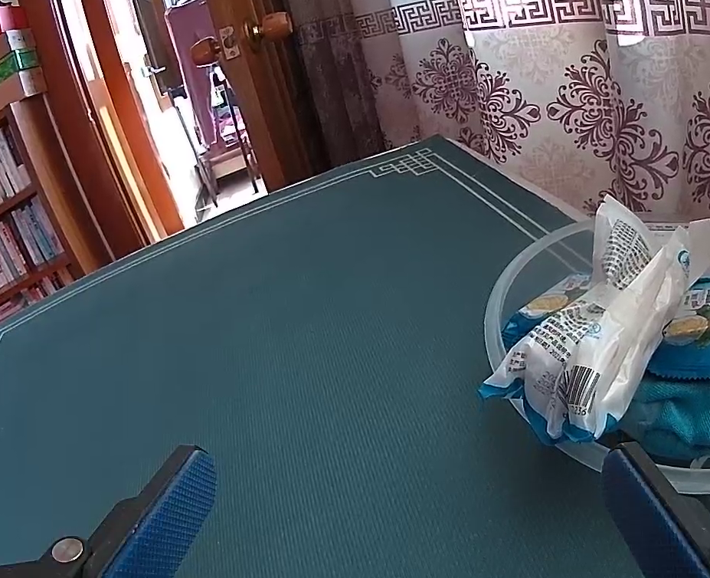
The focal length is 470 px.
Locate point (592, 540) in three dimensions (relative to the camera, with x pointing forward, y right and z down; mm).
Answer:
(169, 103, 113)

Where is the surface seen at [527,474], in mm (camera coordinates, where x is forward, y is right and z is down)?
(210, 84, 92)

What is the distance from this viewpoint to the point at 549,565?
168mm

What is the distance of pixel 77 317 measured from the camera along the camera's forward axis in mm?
483

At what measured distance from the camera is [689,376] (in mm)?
167

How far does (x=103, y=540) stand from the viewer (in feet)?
0.235

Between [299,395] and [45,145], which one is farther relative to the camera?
[45,145]

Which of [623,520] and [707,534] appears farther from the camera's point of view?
[623,520]

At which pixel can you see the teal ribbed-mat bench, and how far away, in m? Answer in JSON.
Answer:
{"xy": [294, 385], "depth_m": 0.308}

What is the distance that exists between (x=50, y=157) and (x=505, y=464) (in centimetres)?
153.9

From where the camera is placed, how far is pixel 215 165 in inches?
131.73

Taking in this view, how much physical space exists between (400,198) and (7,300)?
152.6 centimetres

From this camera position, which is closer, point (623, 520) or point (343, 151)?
point (623, 520)

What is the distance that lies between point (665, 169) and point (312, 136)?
92.8 cm

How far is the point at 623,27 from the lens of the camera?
24.1 cm

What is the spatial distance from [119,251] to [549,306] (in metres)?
1.599

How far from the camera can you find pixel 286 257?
451 millimetres

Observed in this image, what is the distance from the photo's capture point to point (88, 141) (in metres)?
1.331
